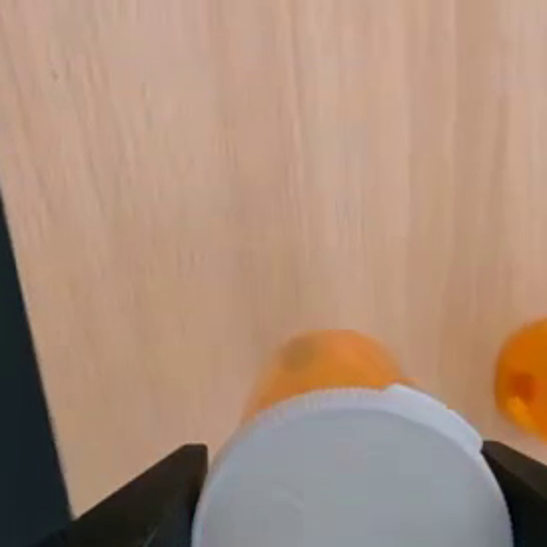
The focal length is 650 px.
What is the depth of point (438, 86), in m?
0.182
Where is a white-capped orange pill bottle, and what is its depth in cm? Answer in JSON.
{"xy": [346, 518], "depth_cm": 8.7}
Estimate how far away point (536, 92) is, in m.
0.187
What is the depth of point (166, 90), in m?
0.170
